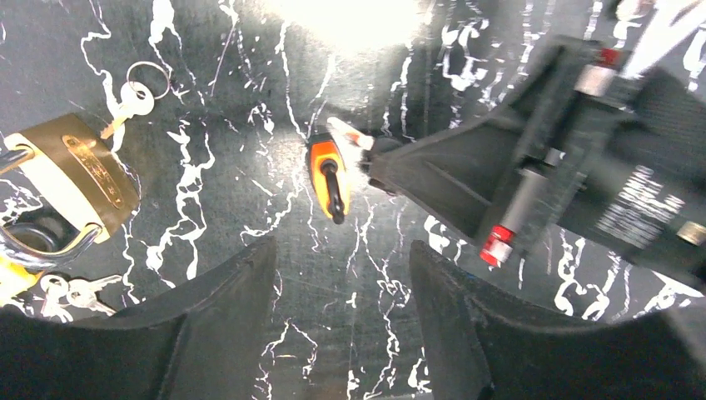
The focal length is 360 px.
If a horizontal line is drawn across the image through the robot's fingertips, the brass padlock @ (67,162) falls above it.
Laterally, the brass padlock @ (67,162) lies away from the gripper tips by 0.145 m to the left.
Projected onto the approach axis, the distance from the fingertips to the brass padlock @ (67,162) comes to 0.054 m.
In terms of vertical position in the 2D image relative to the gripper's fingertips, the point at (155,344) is further down.
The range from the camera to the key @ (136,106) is 0.216 m.
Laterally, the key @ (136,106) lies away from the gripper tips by 0.125 m to the left.
